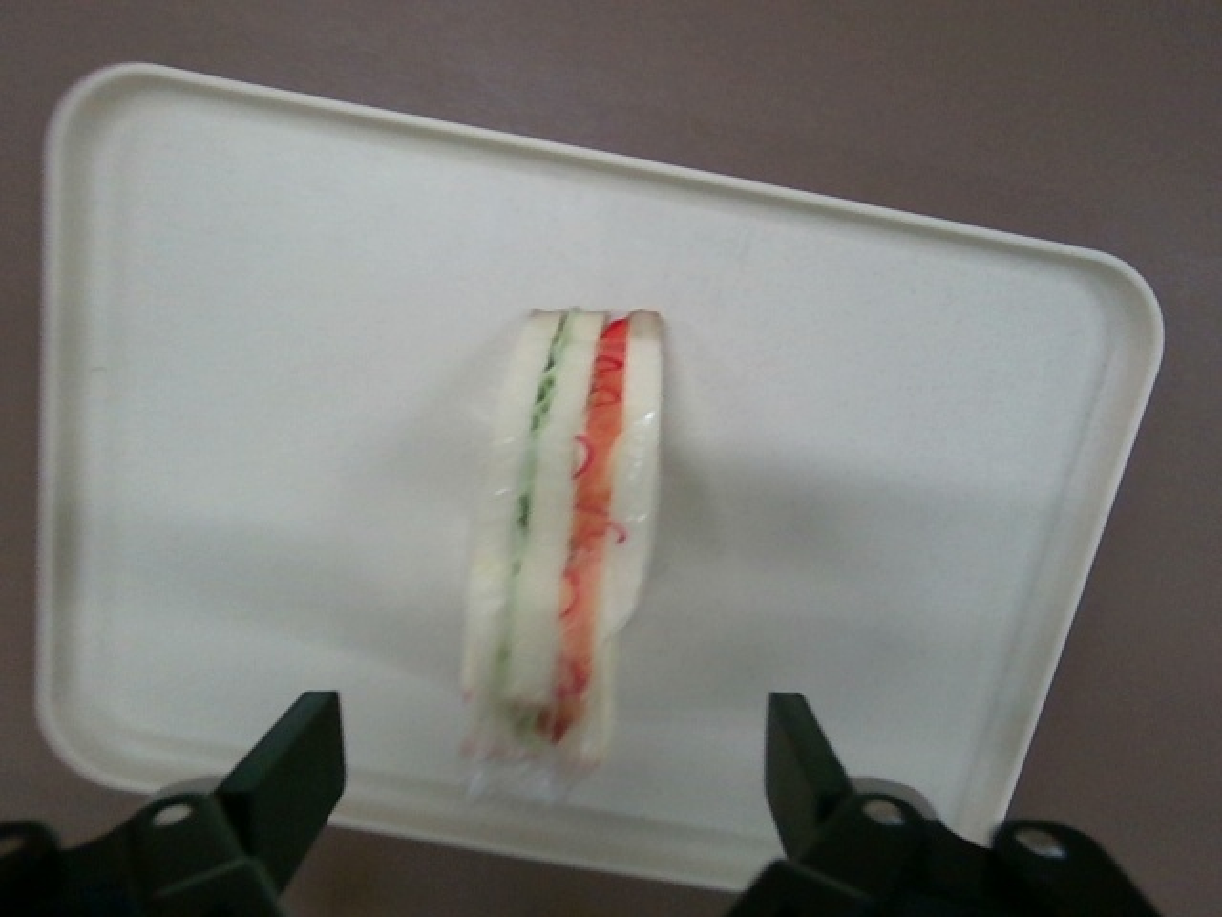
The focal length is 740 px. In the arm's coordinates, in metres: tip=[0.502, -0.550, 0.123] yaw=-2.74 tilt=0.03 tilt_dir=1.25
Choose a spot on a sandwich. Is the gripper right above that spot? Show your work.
Sandwich: pixel (566, 533)
Going straight down, the gripper lands at: (577, 614)
Offset right in the picture: about -0.003 m
Offset up in the picture: about 0.023 m
Picture right, in the arm's axes = (cos(yaw), sin(yaw)) = (cos(-2.74), sin(-2.74)) = (-0.920, -0.391)
Picture up, in the arm's axes = (-sin(yaw), cos(yaw)) = (0.391, -0.920)
Move = offset right * picture right + offset up * picture up = -0.003 * (-0.920, -0.391) + 0.023 * (0.391, -0.920) = (0.012, -0.020) m
Goal = tip + move = (0.502, -0.550) + (0.012, -0.020) = (0.514, -0.570) m
Length of the move = sqrt(0.012^2 + (-0.020)^2) = 0.023 m
Lined up (within 0.02 m)? 0.023 >= 0.02, so no
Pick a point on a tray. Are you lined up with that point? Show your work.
Tray: pixel (231, 383)
Going straight down, the gripper lands at: (577, 614)
Offset right in the picture: about -0.128 m
Offset up in the picture: about 0.063 m
Picture right, in the arm's axes = (cos(yaw), sin(yaw)) = (cos(-2.74), sin(-2.74)) = (-0.920, -0.391)
Picture up, in the arm's axes = (-sin(yaw), cos(yaw)) = (0.391, -0.920)
Move = offset right * picture right + offset up * picture up = -0.128 * (-0.920, -0.391) + 0.063 * (0.391, -0.920) = (0.142, -0.008) m
Goal = tip + move = (0.502, -0.550) + (0.142, -0.008) = (0.644, -0.558) m
Length of the move = sqrt(0.142^2 + (-0.008)^2) = 0.142 m
Lined up (within 0.02 m)? 0.142 >= 0.02, so no
